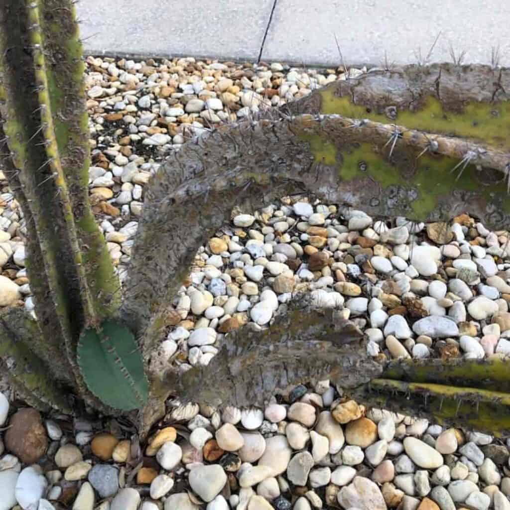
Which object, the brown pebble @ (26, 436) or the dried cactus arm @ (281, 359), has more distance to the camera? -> The brown pebble.
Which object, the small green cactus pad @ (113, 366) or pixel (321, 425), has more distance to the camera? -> Pixel (321, 425).
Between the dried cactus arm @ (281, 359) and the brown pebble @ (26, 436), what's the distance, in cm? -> Roughly 40 centimeters.
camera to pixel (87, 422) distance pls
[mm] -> Roughly 1300 millimeters.
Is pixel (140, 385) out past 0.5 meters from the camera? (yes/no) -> Yes.
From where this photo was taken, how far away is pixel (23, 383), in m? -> Roughly 1.19 meters.
